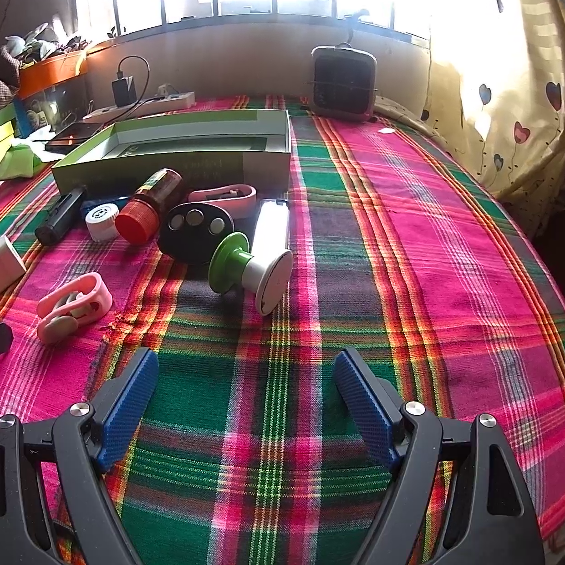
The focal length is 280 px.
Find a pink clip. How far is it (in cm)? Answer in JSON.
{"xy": [82, 300], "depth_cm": 13.0}
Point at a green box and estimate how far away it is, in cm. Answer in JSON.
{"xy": [241, 134], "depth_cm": 32.4}
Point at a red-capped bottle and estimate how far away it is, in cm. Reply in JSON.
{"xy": [138, 220], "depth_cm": 16.7}
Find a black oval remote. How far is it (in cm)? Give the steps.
Position in the image: (194, 228)
Endpoints: (181, 261), (209, 203)
Size in pixels = √((209 - 181)² + (261 - 203)²) = 64 px
Actual size ≈ 4.1 cm
Depth = focal length × actual size / size in pixels = 280 × 4.1 / 64 = 17.9 cm
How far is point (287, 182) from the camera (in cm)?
22.1
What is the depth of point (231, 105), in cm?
47.6
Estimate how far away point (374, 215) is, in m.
0.201
